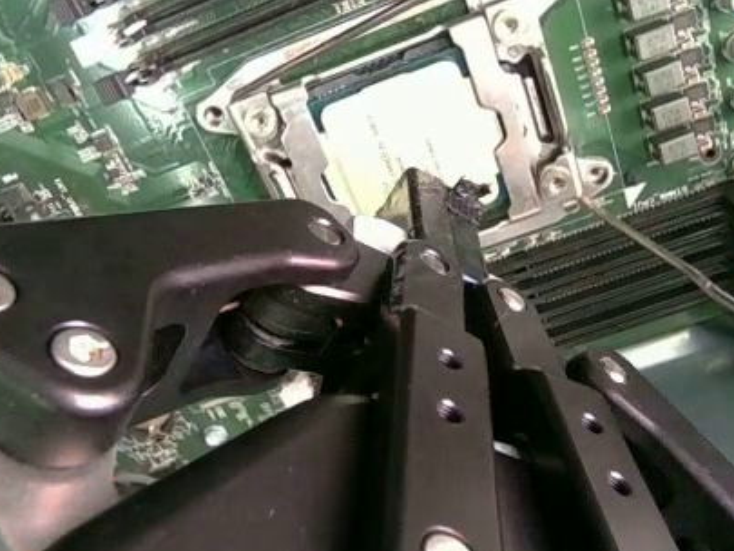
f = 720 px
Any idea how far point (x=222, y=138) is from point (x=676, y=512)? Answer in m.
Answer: 0.148 metres
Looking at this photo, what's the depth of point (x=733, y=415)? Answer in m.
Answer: About 0.204 metres.
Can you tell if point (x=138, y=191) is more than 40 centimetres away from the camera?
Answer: nope
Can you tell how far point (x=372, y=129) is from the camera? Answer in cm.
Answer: That's 18.9 centimetres.
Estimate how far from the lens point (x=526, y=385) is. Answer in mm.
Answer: Depth: 102 millimetres.
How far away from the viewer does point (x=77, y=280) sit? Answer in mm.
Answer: Its depth is about 81 millimetres.
